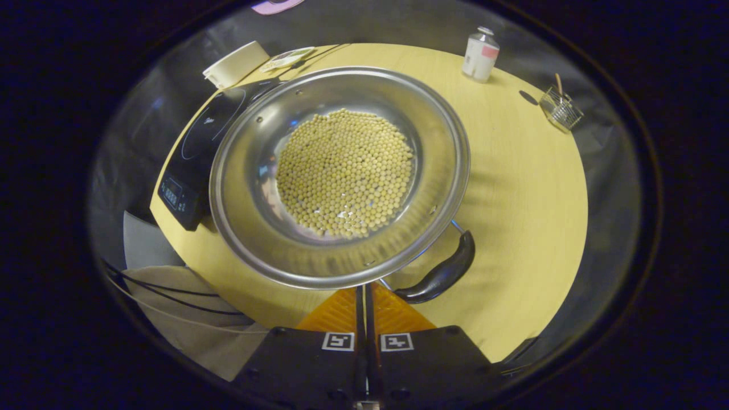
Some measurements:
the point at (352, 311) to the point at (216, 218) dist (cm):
17.2
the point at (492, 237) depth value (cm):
18.0
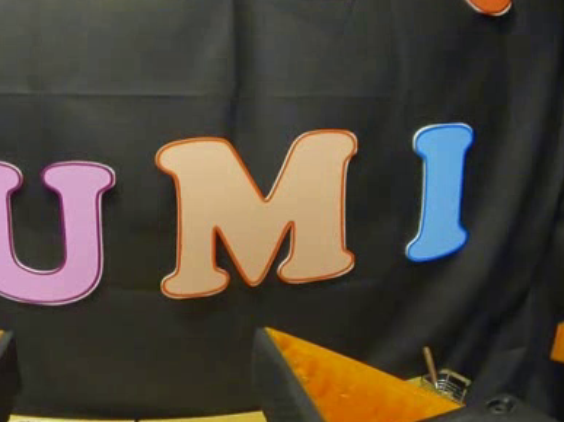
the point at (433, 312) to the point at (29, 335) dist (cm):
78.1
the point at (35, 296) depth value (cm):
71.9
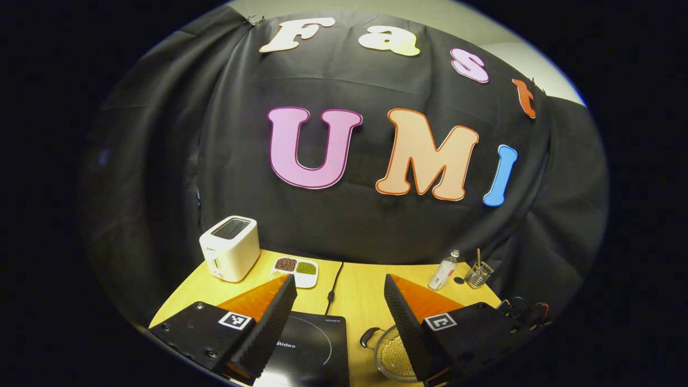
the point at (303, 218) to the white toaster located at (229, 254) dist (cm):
29.7
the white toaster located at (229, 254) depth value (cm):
38.9
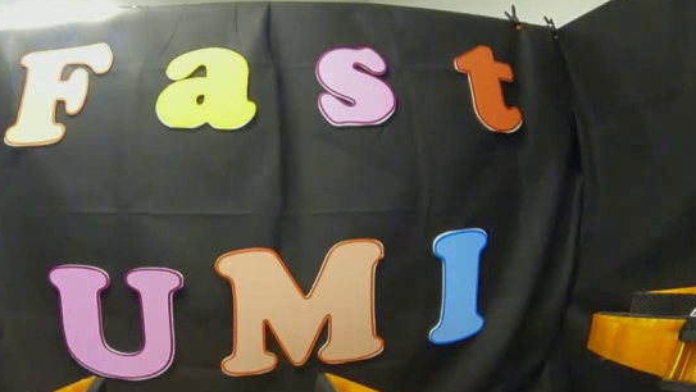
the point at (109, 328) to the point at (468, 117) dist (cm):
96.2
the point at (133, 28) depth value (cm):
89.8
